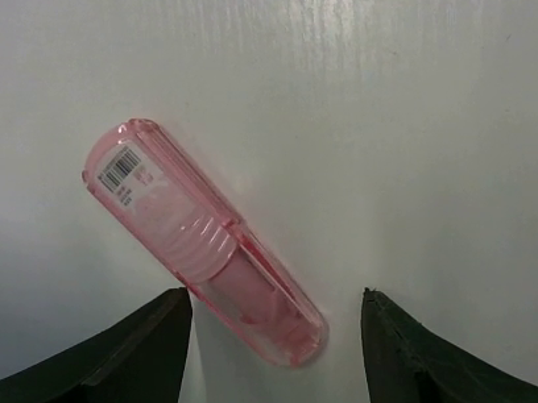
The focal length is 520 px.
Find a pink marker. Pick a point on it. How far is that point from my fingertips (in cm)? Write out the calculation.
Where the fingertips would meet: pixel (271, 303), depth ≈ 14.9 cm
Pink marker: pixel (139, 173), depth ≈ 14.9 cm
Ahead = object depth - fingertip depth = 14.9 - 14.9 = 0.0 cm
Right of the fingertips ≈ -3.8 cm
Down from the fingertips ≈ -3.7 cm
Distance = √(ahead² + right² + down²) = √(0.0² + (-3.8)² + (-3.7)²) = 5.3 cm
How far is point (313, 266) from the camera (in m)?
0.153
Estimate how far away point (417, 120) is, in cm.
13.6
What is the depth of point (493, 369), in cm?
8.8
